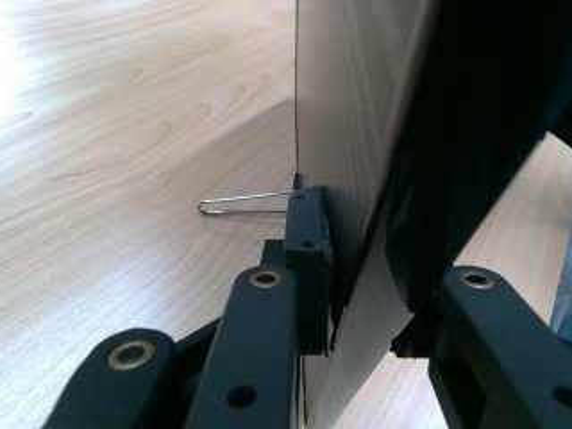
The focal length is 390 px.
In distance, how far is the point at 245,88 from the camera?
0.372m

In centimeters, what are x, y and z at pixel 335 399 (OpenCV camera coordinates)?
(1.7, 6.2, 12.9)

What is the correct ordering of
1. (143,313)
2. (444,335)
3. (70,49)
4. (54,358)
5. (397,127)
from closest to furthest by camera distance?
(397,127) → (444,335) → (54,358) → (143,313) → (70,49)

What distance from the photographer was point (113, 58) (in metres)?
0.342

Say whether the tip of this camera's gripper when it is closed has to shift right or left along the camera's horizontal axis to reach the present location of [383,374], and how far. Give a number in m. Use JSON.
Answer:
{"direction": "right", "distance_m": 0.049}

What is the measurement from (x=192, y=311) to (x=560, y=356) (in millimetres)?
215

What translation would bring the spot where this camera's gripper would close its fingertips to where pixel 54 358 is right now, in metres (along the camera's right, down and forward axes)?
(-0.137, 0.073, 0.097)

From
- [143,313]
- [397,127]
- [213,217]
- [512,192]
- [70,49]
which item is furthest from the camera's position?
[512,192]

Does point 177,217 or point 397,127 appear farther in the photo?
point 177,217

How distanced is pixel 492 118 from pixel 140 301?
9.10 inches

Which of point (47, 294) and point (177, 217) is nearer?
point (47, 294)

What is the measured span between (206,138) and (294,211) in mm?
242

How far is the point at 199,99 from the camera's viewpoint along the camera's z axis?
0.345m

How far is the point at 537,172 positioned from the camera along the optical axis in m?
0.452

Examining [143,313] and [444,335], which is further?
[143,313]

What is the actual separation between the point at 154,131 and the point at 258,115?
94 mm

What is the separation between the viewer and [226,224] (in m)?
0.283

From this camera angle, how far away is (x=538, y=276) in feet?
1.154

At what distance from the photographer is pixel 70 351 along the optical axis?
212mm

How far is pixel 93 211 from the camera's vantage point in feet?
0.851

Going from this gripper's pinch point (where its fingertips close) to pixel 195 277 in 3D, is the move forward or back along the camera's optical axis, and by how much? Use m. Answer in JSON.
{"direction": "forward", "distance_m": 0.143}

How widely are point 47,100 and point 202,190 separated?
13.4 cm

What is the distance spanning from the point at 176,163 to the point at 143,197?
0.129 ft

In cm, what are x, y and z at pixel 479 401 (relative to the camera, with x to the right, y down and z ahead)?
(3.4, 3.3, 6.6)

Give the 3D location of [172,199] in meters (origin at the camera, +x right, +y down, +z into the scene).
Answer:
(-0.081, -0.011, 0.282)

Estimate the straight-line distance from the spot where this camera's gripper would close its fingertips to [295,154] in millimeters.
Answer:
237

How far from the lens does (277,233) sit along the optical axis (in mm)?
292
